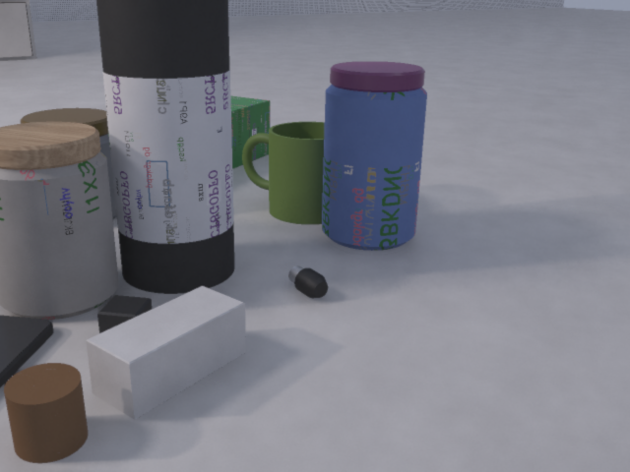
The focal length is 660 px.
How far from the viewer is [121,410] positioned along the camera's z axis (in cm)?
34.8

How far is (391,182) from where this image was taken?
0.54 metres

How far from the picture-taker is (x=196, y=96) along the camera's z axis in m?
0.43

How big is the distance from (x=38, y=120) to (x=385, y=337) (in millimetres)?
364

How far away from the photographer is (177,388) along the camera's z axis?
1.194 feet

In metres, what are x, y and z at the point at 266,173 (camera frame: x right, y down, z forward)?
(-0.057, -0.074, 0.774)

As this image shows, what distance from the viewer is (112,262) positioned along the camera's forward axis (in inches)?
18.08

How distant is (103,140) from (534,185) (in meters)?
0.47

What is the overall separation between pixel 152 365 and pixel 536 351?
23.7cm

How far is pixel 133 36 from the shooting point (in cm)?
41.4

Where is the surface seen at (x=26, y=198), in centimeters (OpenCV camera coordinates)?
(-17.8, -2.3, 40.1)

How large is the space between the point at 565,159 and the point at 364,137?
0.44 m

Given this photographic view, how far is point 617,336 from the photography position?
43.8 cm

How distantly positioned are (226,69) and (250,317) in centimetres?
17.2

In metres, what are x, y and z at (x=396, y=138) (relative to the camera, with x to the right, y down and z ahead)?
(0.064, -0.078, 0.524)

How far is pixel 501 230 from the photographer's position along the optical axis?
2.019 feet

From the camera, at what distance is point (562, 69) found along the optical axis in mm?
1691

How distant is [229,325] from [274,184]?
0.26 m
